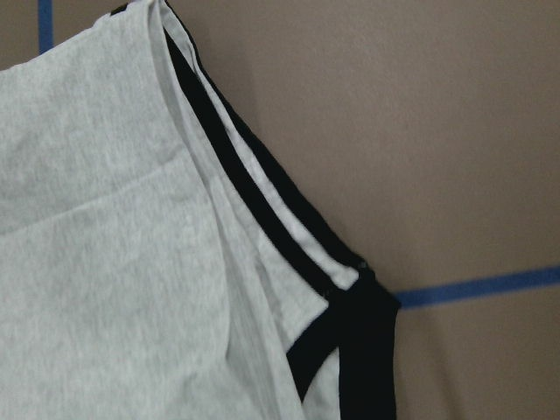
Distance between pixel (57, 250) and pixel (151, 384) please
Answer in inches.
4 inches.
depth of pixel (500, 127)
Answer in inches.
9 inches.
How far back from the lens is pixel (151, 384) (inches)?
8 inches.
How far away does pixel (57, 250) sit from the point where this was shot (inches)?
9 inches.
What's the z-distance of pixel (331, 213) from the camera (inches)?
9 inches.
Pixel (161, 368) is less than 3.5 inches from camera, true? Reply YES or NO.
NO.
